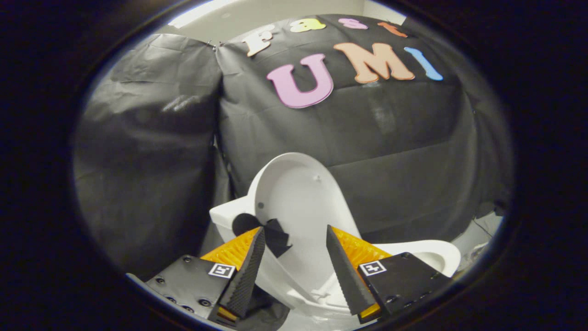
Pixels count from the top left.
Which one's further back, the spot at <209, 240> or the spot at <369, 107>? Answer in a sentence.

Given the spot at <209, 240> and the spot at <369, 107>, the farther one from the lens is the spot at <369, 107>.

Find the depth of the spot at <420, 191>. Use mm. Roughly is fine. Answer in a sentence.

From the viewpoint of this photo, the spot at <420, 191> is 497 millimetres away.

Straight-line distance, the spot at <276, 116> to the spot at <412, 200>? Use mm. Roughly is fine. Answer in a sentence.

The actual distance between the spot at <276, 116> and the spot at <412, 200> is close to 770 millimetres.

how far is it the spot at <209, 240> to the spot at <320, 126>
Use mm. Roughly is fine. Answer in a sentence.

A straight line from the spot at <209, 240> to the spot at <320, 126> would be 694 millimetres long.

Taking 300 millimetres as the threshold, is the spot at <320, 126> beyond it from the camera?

Yes

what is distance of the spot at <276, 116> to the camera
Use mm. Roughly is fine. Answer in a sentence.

Relative to the camera, the spot at <276, 116> sits at a depth of 663 millimetres.

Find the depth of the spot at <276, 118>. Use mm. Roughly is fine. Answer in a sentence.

The spot at <276, 118> lies at roughly 664 millimetres from the camera.

